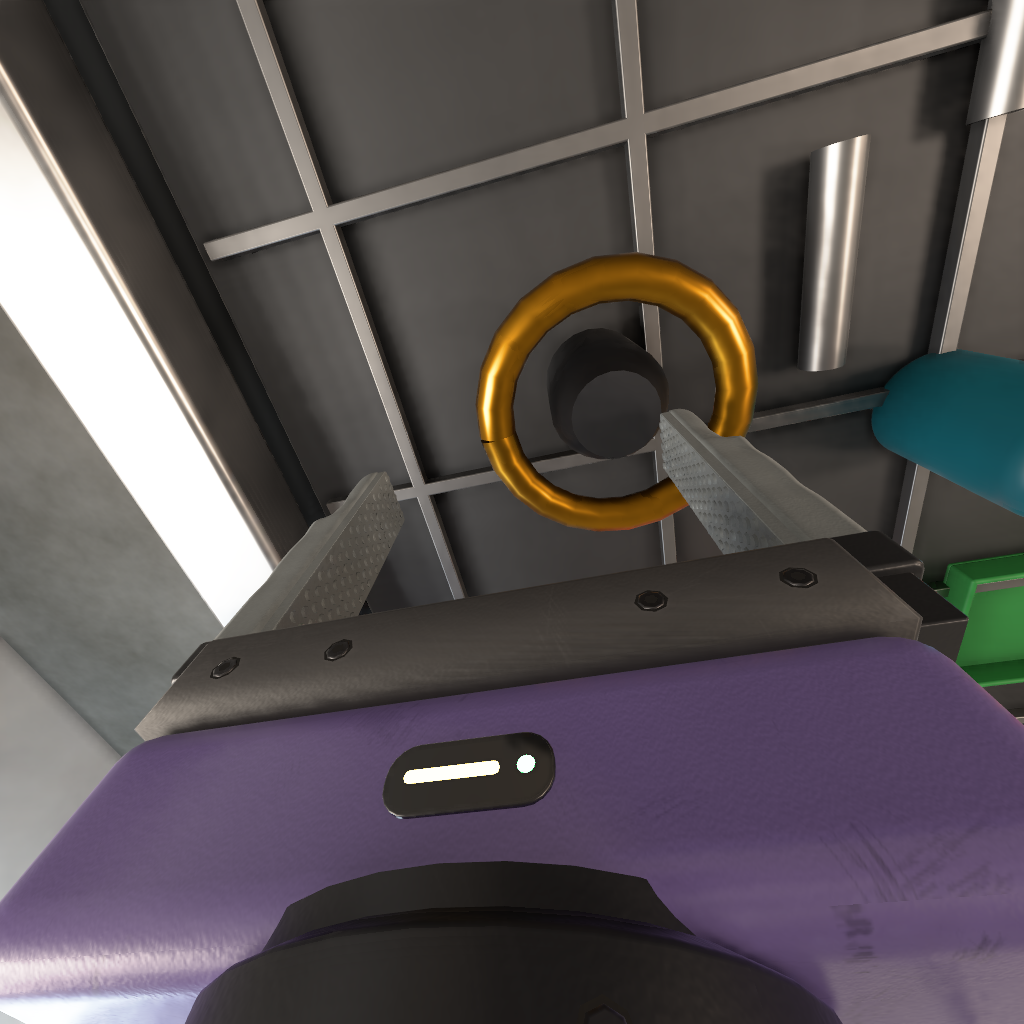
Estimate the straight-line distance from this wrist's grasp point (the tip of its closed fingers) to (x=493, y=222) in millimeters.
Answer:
121

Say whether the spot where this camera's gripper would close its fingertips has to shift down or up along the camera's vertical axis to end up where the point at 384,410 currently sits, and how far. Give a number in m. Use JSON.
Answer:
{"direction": "up", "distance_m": 0.040}

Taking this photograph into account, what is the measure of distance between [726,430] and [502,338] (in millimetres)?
98

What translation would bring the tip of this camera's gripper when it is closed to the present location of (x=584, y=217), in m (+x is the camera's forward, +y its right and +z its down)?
(0.024, 0.029, -0.119)

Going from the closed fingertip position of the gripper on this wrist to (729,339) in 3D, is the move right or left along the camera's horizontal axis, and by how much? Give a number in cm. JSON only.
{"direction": "right", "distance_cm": 7.6}

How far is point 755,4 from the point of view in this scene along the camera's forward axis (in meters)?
0.17

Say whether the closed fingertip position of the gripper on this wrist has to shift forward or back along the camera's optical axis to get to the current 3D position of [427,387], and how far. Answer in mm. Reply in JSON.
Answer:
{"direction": "forward", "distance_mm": 63}

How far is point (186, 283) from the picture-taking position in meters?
0.25

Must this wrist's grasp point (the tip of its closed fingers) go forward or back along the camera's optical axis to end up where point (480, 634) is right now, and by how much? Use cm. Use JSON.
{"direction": "back", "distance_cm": 11.5}

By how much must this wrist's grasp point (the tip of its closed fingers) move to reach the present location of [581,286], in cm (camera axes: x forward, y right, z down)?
(-2.3, 2.0, -6.4)

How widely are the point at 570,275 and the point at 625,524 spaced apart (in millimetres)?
106

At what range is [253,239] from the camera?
0.21 m

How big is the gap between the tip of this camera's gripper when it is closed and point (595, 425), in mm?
35

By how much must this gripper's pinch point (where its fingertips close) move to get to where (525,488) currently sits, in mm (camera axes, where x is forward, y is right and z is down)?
(16, 1, 7)

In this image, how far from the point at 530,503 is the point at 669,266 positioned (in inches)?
4.16

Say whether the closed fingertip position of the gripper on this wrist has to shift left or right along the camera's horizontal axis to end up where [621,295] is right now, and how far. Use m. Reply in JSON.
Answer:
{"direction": "right", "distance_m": 0.035}

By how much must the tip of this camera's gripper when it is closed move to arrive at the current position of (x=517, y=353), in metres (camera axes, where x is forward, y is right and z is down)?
(-0.011, -0.003, -0.044)

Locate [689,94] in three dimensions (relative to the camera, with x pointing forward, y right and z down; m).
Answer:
(0.187, 0.074, -0.173)

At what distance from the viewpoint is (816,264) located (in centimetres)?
20.1

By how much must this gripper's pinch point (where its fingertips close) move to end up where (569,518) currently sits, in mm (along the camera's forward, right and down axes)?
(22, 21, 20)
